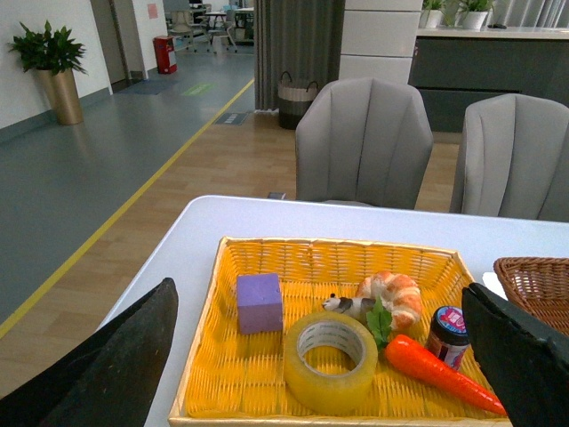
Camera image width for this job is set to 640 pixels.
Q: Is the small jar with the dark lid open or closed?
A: The jar is closed, with its lid on.
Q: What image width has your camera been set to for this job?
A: 640 pixels
Q: How far into the scene is the tape at column 331, row 359, counting from the camera? Answer in cm.
A: 46.5
Q: Please compute the straight-line distance between the tape at column 331, row 359 and the yellow basket at column 233, row 258. Answer in cm.
A: 21.4
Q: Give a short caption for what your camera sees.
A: Assorted items in a tray on a white table
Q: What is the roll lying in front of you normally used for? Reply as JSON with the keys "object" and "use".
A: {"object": "roll of tape", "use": "sticking things together or sealing packages"}
